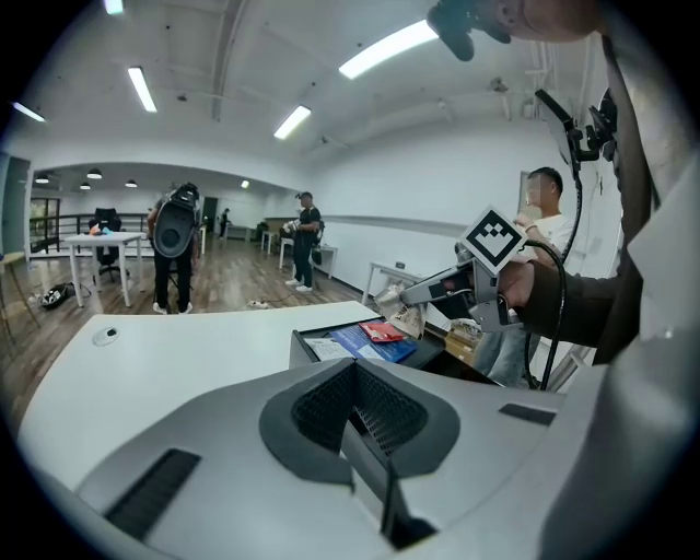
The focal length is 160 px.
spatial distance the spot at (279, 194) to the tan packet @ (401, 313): 20.3 ft
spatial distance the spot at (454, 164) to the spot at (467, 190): 1.4 ft
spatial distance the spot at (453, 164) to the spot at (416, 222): 3.1 ft
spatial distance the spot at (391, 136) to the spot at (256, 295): 11.3 ft
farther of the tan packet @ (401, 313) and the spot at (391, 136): The spot at (391, 136)
